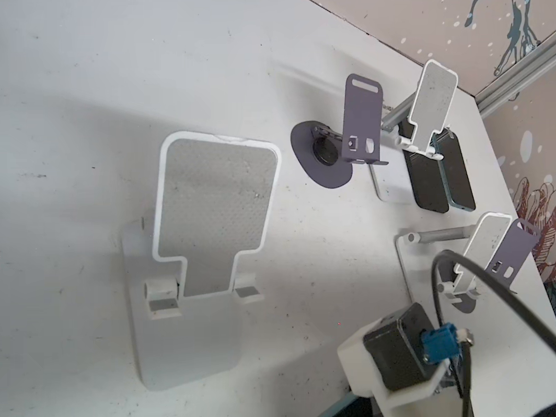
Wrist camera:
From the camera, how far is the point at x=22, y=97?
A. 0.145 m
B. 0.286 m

B

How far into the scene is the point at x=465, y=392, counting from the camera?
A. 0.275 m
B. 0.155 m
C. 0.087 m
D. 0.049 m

B

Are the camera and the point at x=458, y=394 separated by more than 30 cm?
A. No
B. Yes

A

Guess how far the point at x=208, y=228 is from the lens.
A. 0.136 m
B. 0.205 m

B

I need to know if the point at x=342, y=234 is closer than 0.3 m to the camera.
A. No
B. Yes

A

